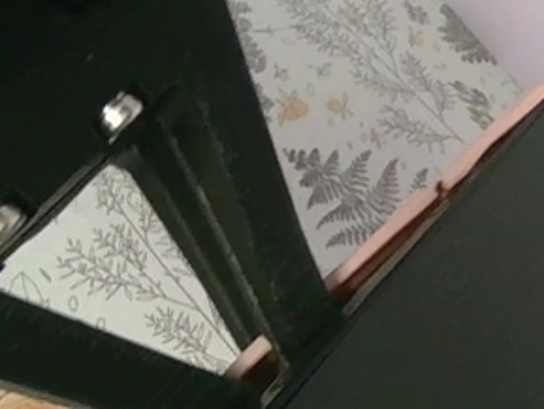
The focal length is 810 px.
Q1. How far away from the viewer does the surface at (371, 149) sit (m)? Answer in JSON.
A1. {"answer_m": 0.490}

Q2. Now determine: the surface at (145, 291) or the surface at (230, 32), which is farther from the camera? Answer in JSON.
A2. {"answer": "surface at (145, 291)"}

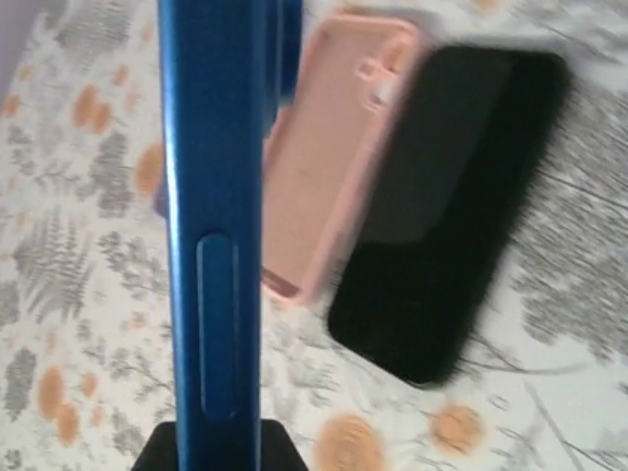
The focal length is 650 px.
Q3. How far away from the viewer does the surface at (517, 42) sit (m)? Answer in JSON.
A3. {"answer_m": 0.294}

Q4. Now determine: the surface at (402, 420) or the surface at (93, 98), which is farther from the camera? Answer in JSON.
A4. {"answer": "surface at (93, 98)"}

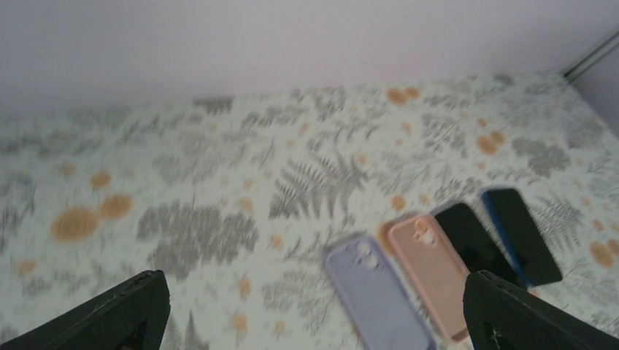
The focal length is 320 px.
Q5. How far away from the viewer does the surface at (525, 298) sit (m)? Answer in JSON.
A5. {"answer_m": 0.071}

Q6. Now determine: the surface at (388, 205) or the surface at (407, 335), which is farther from the camera? Answer in JSON.
A6. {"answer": "surface at (388, 205)"}

